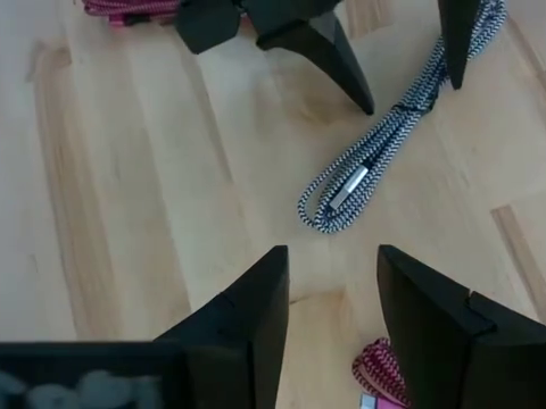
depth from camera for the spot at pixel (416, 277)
8.0 cm.
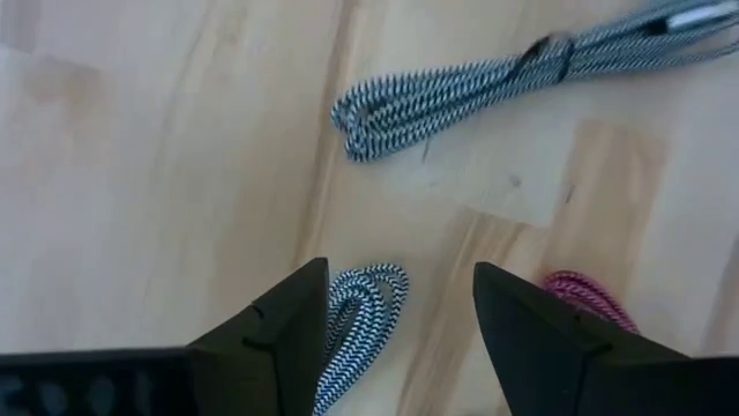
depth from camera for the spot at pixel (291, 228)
14.5 cm.
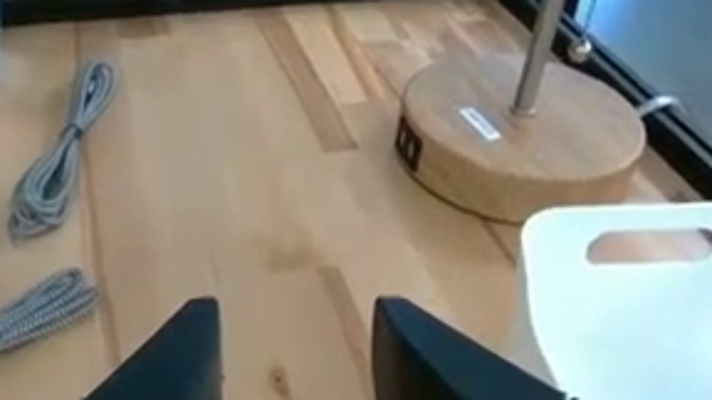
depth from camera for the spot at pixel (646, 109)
53.2 cm.
